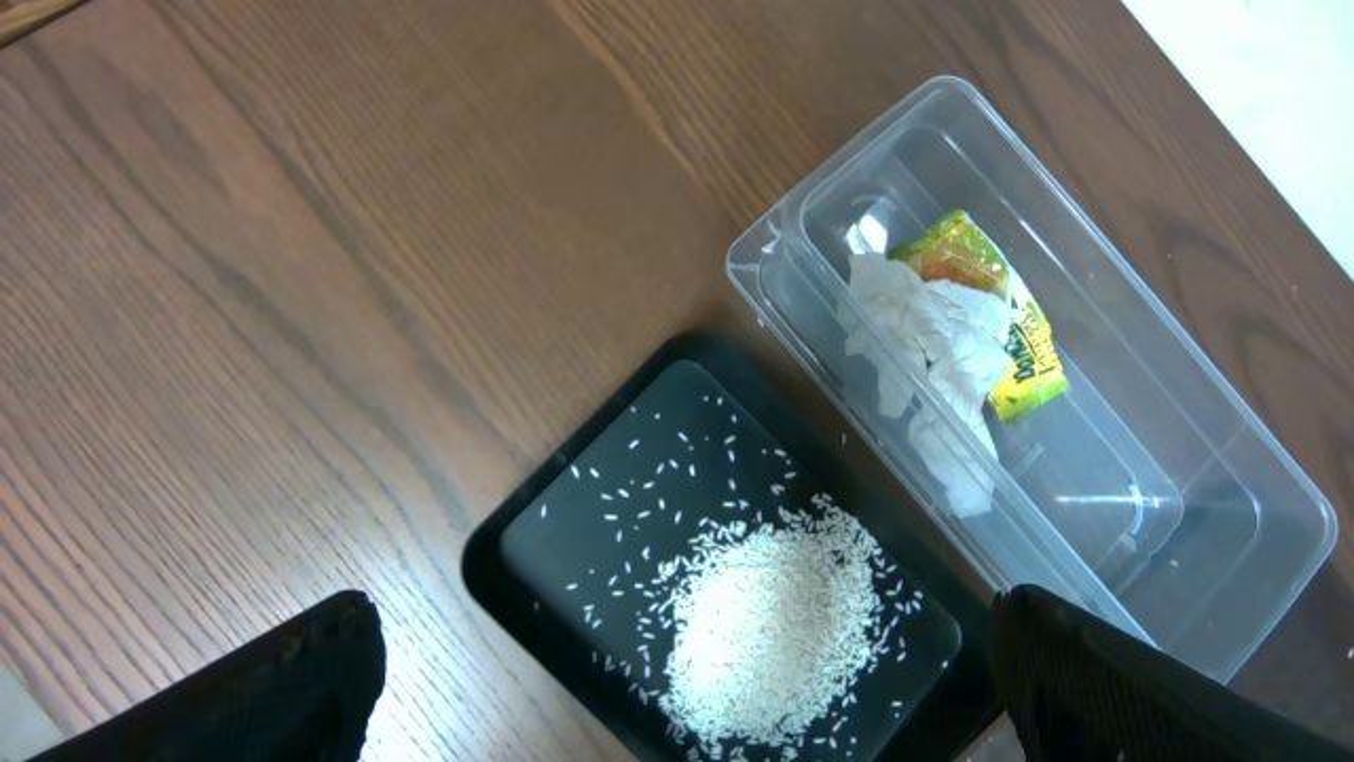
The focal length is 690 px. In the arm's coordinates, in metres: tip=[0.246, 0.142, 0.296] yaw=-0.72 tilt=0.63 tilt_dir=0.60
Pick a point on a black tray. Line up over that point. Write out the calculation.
Black tray: pixel (534, 553)
Spot straight below the gripper: (582, 519)
Offset right in the picture ≈ -0.027 m
Offset up in the picture ≈ -0.020 m
Picture right, in the arm's axes = (cos(yaw), sin(yaw)) = (cos(-0.72), sin(-0.72)) = (0.752, -0.659)
Picture up, in the arm's axes = (-sin(yaw), cos(yaw)) = (0.659, 0.752)
Move = offset right × picture right + offset up × picture up = -0.027 × (0.752, -0.659) + (-0.020) × (0.659, 0.752) = (-0.033, 0.003) m
Goal = tip + move = (0.246, 0.142) + (-0.033, 0.003) = (0.213, 0.145) m
Distance to move = √((-0.033)² + 0.003²) = 0.033 m
Lined up already (within 0.02 m)? 0.033 ≥ 0.02, so no
